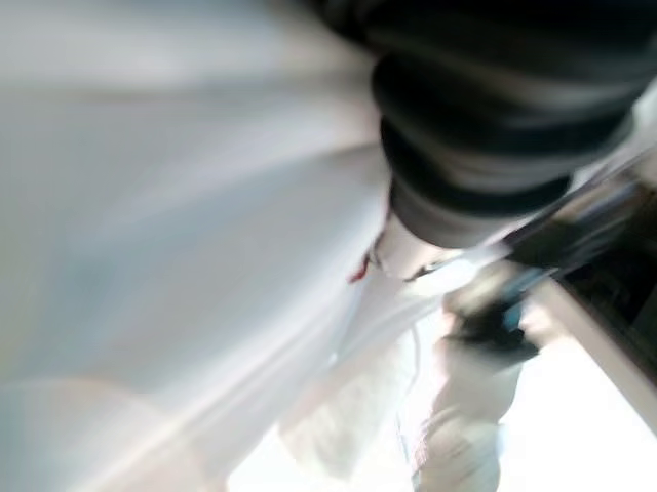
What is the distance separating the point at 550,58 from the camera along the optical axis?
96mm
